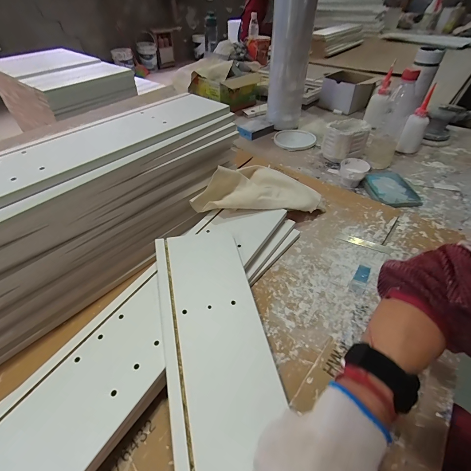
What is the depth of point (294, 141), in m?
0.810
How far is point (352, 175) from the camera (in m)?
0.608
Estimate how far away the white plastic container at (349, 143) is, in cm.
71.7
